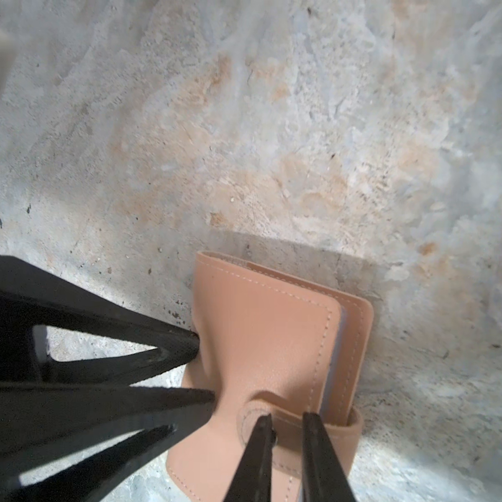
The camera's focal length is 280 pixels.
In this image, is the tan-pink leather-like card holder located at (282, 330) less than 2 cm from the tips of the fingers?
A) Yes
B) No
B
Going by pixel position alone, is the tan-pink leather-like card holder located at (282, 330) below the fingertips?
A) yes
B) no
B
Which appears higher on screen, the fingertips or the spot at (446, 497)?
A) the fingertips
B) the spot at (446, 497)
A
